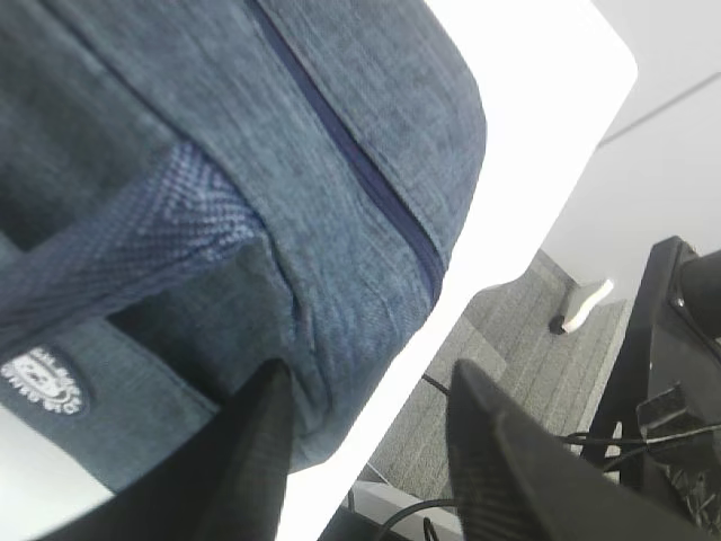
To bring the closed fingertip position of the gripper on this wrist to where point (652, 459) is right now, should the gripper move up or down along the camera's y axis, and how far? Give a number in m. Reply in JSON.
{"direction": "down", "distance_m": 0.121}

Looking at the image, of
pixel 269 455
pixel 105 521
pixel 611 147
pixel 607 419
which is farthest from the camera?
pixel 611 147

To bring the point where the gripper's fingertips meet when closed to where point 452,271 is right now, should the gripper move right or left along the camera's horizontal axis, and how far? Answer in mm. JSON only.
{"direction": "right", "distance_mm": 60}

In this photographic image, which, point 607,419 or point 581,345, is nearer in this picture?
point 607,419

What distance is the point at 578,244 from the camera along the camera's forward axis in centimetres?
134.7

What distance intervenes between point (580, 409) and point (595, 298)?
0.277 m

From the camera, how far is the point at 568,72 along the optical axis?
1.798ft

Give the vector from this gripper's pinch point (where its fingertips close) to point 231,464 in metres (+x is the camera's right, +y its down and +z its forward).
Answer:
(-0.021, -0.005, -0.041)

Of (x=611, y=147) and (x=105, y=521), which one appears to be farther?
(x=611, y=147)

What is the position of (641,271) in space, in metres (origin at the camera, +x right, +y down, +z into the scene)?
(0.652, 0.044, 1.295)

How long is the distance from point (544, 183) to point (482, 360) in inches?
34.33

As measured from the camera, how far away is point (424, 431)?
106.8 centimetres

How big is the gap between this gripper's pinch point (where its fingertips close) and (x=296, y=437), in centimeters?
1.8

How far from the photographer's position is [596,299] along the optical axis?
139.4 cm

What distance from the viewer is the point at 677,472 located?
42.5 centimetres

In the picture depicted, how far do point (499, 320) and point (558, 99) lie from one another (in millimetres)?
891

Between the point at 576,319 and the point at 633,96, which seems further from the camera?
the point at 576,319

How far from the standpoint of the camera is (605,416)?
0.450m

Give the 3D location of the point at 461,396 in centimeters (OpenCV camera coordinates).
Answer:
(1.9, 2.8, 10.6)

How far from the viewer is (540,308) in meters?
1.431

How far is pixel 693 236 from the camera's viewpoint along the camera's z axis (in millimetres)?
1145

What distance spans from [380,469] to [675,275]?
68.8cm

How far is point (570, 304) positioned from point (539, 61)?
1030mm

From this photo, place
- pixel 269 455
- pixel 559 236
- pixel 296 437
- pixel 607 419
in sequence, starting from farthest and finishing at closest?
1. pixel 559 236
2. pixel 607 419
3. pixel 296 437
4. pixel 269 455

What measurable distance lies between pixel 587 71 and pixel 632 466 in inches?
14.80

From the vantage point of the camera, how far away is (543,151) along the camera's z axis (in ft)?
1.577

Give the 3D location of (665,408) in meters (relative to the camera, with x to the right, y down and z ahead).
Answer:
(0.232, 0.119, 0.426)
